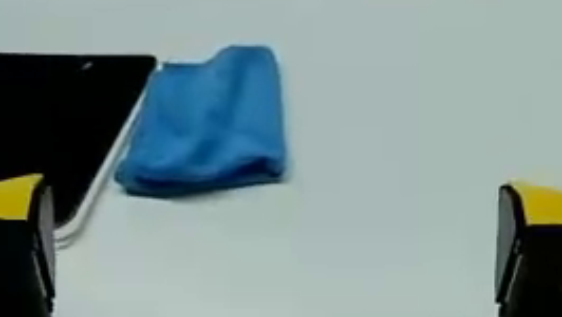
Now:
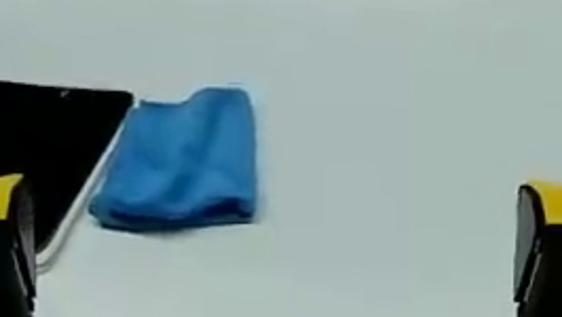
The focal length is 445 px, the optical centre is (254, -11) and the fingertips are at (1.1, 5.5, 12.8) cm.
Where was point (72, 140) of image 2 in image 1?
[95, 110]
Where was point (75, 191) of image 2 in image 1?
[98, 162]
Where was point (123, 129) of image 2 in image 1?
[146, 94]
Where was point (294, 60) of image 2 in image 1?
[317, 17]
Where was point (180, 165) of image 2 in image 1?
[205, 130]
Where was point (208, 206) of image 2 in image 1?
[237, 166]
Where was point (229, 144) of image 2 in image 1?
[254, 106]
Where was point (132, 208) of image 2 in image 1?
[157, 172]
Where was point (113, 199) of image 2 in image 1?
[138, 165]
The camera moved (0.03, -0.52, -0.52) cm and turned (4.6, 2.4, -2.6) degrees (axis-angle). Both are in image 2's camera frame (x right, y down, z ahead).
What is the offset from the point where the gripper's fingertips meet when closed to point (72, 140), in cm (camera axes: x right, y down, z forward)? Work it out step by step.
Match in image 1: (95, 110)
Lens distortion: too large to triangulate
Estimated depth ≈ 28.7 cm
Right of the camera ≈ -13.0 cm
Down from the camera ≈ 10.8 cm
Offset = (right, down, depth) - fingertips = (-13.0, 10.8, 28.7) - (1.1, 5.5, 12.8) = (-14.1, 5.3, 15.9) cm
Between the fingers? no
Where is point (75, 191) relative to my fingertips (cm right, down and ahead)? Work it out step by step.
Match in image 1: (98, 162)
Lens distortion: too large to triangulate
Estimated depth ≈ 24.1 cm
Right of the camera ≈ -11.2 cm
Down from the camera ≈ 12.6 cm
Offset = (right, down, depth) - fingertips = (-11.2, 12.6, 24.1) - (1.1, 5.5, 12.8) = (-12.3, 7.1, 11.3) cm
Between the fingers? no
